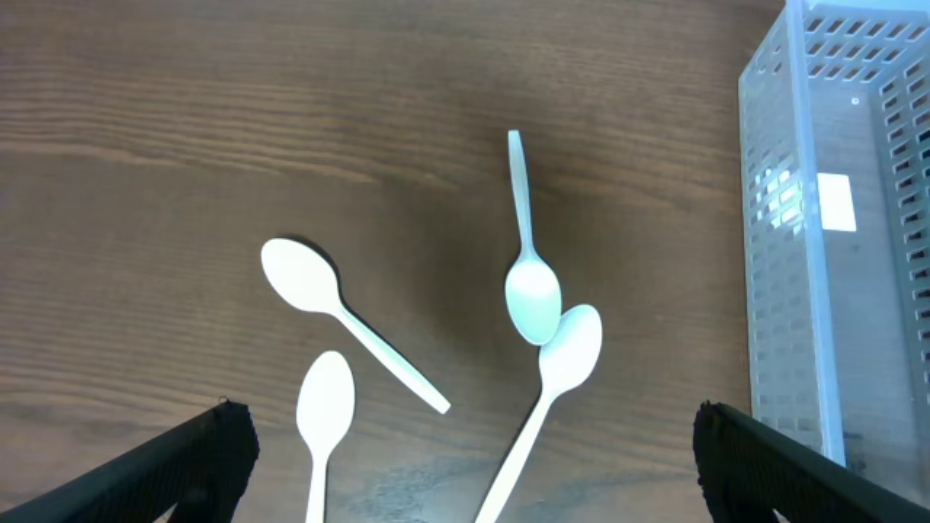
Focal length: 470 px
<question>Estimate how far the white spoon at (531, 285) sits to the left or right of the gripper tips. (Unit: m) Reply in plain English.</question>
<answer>Laterally, the white spoon at (531, 285) lies away from the gripper tips by 0.042 meters right.</answer>
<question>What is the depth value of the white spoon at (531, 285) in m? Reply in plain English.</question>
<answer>The distance between the lens and the white spoon at (531, 285) is 0.319 meters.</answer>
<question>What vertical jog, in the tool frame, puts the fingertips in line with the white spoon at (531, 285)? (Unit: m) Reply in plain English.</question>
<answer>For the arm to point straight at the white spoon at (531, 285), its up/down shift in the end effector's frame is 0.082 meters down.</answer>
